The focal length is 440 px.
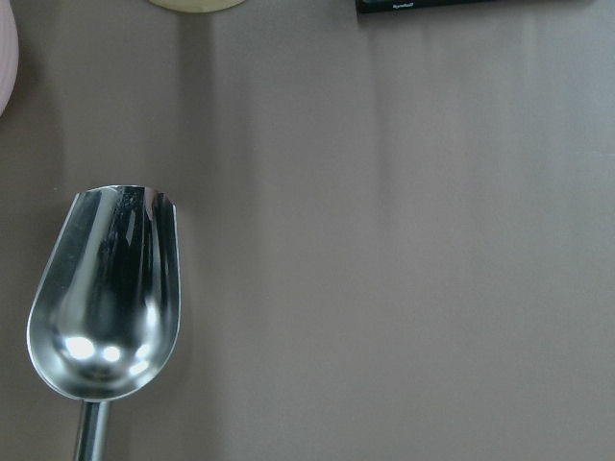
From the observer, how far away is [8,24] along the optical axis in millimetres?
300

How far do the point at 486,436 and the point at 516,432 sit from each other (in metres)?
0.024

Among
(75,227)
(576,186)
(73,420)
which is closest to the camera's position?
(75,227)

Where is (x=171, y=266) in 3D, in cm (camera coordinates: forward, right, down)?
(31.5, -9.7, 2.7)

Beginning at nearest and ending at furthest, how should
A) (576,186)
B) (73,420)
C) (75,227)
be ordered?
(75,227)
(73,420)
(576,186)

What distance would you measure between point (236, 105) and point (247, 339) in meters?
0.178

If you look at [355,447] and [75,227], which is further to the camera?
[355,447]

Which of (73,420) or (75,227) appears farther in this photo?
(73,420)

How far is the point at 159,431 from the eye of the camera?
1.091 feet

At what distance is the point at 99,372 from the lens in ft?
0.941

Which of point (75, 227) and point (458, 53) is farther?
point (458, 53)

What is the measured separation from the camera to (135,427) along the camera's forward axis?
332mm

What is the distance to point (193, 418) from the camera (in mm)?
334

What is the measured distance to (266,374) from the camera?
0.337 meters

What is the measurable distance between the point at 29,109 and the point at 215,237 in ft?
0.548

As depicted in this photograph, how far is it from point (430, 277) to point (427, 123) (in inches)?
4.70

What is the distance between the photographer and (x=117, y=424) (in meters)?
0.331

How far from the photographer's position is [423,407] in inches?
13.50

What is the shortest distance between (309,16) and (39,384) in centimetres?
34.3

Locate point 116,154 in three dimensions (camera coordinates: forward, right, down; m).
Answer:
(0.332, -0.143, -0.056)

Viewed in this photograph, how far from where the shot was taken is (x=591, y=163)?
35.1 centimetres

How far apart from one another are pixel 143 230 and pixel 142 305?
5.3cm

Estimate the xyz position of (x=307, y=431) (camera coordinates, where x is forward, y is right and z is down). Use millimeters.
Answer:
(338, -1, 154)
